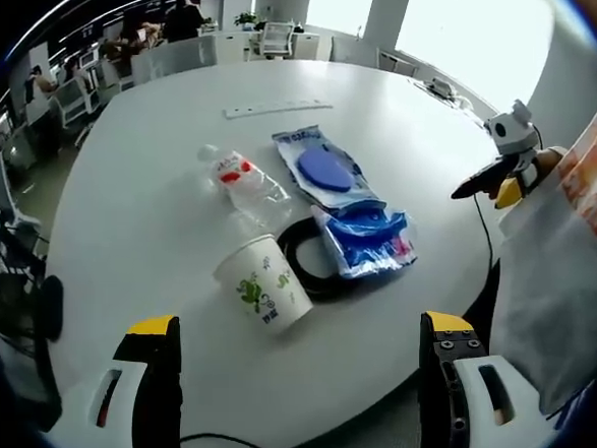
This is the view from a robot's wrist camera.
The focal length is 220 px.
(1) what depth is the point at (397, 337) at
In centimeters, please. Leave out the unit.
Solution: 21.5
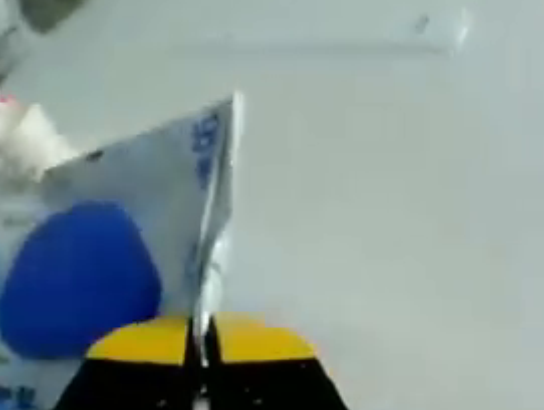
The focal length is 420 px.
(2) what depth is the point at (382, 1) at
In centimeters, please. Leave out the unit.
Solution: 36.7
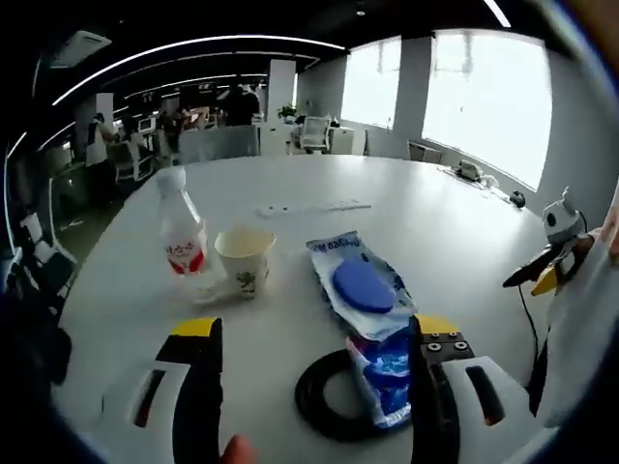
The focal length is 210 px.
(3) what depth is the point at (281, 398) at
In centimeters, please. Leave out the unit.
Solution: 15.0
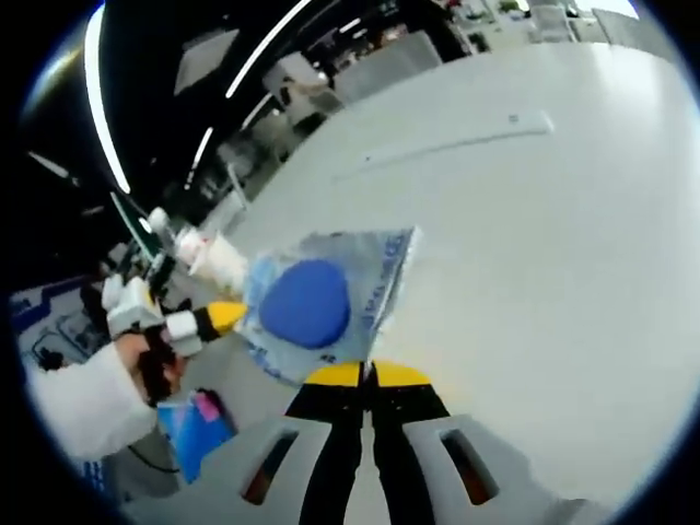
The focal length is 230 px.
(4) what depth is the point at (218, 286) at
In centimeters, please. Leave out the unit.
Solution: 23.3
